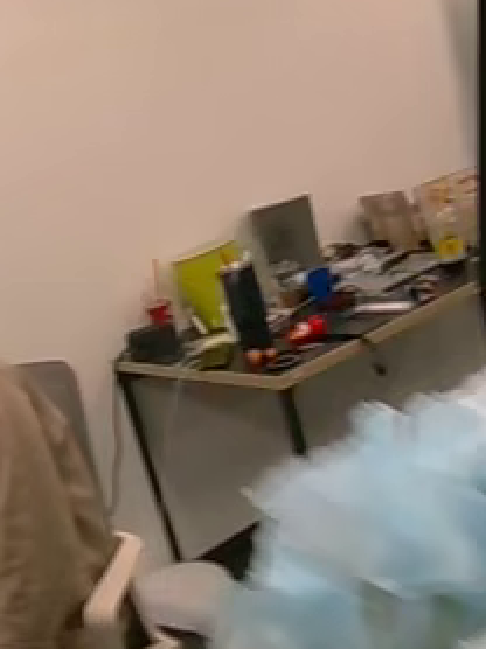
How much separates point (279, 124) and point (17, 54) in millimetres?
818

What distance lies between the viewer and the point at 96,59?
2473mm

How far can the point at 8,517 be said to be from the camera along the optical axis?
1152 millimetres

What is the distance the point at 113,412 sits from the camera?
2.482m

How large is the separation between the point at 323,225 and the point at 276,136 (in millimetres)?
312

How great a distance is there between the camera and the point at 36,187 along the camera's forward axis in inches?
94.07

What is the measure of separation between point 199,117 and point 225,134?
0.095m

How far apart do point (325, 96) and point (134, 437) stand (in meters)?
1.213

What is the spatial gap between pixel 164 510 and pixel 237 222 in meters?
0.847

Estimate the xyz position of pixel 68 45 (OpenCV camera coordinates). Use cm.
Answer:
(-47.1, -75.7, 243.4)

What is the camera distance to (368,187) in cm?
294.0

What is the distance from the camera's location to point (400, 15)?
3.013m

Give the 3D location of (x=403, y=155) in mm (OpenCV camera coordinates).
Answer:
(522, -557, 3013)

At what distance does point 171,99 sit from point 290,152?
42.1 cm

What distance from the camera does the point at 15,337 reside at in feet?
7.770

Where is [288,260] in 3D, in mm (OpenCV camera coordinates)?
(130, -188, 2660)

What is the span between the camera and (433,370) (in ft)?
9.481

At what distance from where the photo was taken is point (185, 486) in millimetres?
2547
